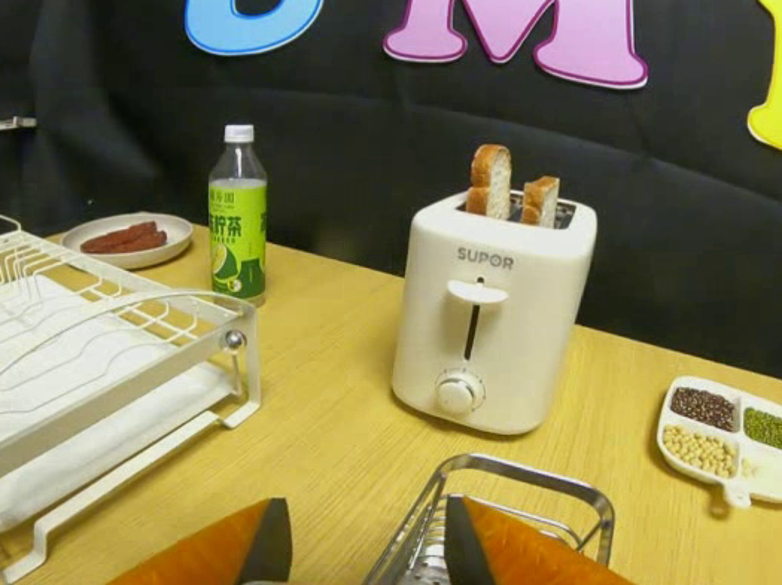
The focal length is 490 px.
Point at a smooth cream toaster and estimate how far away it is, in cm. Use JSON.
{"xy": [496, 270], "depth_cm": 27.9}
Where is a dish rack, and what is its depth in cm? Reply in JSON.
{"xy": [52, 366], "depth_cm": 34.1}
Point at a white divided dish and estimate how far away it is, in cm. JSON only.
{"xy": [767, 478], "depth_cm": 25.3}
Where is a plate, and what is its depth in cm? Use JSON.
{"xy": [172, 225], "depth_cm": 68.6}
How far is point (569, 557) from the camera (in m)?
0.098
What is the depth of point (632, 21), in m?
0.443
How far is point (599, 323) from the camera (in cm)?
61.6
